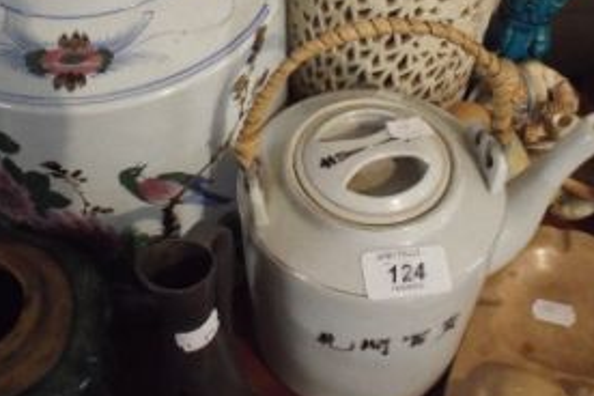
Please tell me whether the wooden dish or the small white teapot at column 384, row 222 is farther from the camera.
the wooden dish
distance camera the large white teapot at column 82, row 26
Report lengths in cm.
53.1 cm
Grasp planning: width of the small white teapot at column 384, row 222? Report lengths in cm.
19.5 cm
